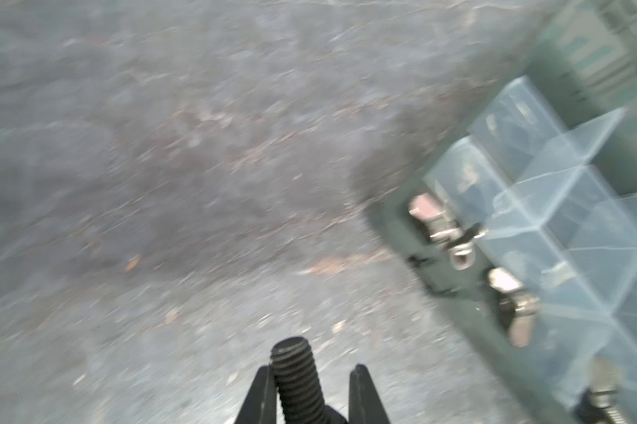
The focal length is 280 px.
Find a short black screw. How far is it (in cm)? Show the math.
Position in the image: (299, 390)
Edge pixels: (279, 395), (320, 387)
Apparent size = √((320 − 279)² + (395 − 387)²) = 42 px
Actual size ≈ 1.2 cm
Distance = focal length × actual size / apparent size = 280 × 1.2 / 42 = 8.0 cm
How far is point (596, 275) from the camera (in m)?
0.209
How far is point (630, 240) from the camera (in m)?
0.202
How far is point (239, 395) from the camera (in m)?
0.181
